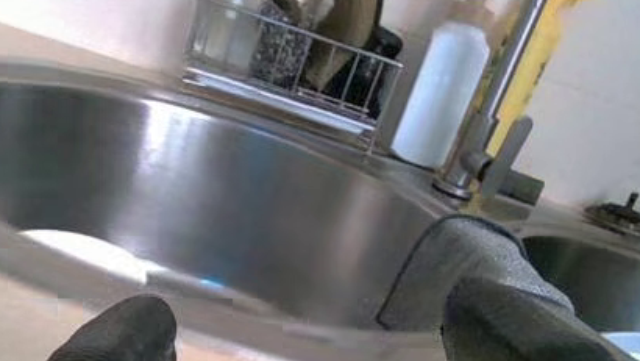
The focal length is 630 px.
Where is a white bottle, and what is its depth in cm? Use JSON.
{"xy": [450, 74], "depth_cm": 58.9}
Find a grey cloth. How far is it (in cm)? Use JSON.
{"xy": [461, 246], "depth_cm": 44.9}
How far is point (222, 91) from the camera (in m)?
0.596
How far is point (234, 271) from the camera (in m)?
0.607
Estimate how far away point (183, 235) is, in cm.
59.2
